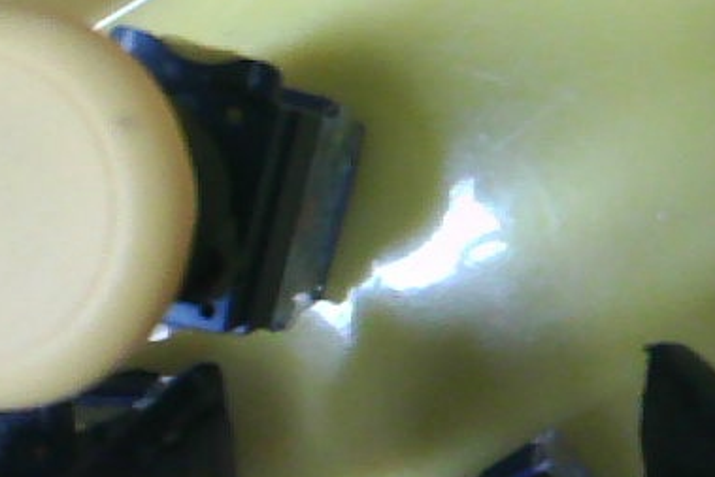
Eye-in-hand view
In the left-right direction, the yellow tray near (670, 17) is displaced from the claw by four centimetres right.
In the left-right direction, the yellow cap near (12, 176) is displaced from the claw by four centimetres left.
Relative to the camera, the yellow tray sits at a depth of fifteen centimetres.
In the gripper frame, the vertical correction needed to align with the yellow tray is four centimetres up.
